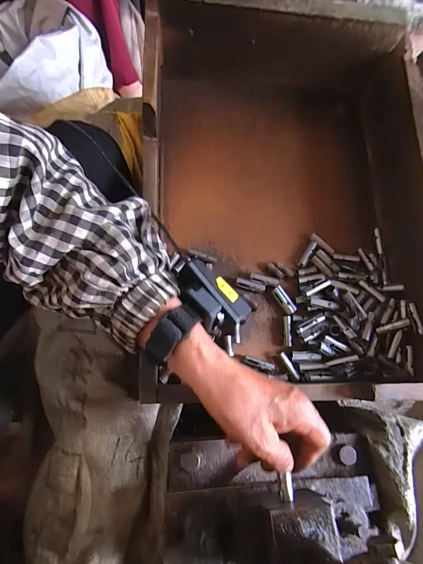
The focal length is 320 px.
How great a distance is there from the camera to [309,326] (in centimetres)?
38.2

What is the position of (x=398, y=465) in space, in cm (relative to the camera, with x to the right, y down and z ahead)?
(19.0, 18.8, 31.1)

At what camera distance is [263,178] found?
0.480m

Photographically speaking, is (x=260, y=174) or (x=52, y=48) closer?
(x=260, y=174)

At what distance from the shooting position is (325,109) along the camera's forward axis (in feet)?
1.699

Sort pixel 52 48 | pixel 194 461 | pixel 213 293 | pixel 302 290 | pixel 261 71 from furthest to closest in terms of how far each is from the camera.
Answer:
pixel 52 48, pixel 261 71, pixel 302 290, pixel 194 461, pixel 213 293

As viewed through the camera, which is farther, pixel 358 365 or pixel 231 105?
pixel 231 105

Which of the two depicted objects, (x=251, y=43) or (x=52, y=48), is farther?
(x=52, y=48)

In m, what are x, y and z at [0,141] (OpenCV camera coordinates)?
(-0.139, -0.091, 0.221)

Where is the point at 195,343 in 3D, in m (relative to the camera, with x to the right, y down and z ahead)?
(-0.012, 0.050, 0.249)

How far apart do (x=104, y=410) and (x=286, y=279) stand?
0.266 metres

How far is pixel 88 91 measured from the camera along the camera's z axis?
2.142 feet

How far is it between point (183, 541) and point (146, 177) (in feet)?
1.252

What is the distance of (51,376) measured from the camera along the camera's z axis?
13.99 inches

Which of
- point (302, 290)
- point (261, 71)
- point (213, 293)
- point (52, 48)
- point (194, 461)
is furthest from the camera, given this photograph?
point (52, 48)

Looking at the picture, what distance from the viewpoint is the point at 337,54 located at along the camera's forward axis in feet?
1.505

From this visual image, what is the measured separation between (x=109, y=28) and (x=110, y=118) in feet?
1.314

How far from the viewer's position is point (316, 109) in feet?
1.700

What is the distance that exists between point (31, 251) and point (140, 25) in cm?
80.1

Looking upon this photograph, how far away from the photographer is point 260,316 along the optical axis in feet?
1.311

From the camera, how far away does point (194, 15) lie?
15.88 inches

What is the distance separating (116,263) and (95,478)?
0.226 m

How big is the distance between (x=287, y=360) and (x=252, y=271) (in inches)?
4.67
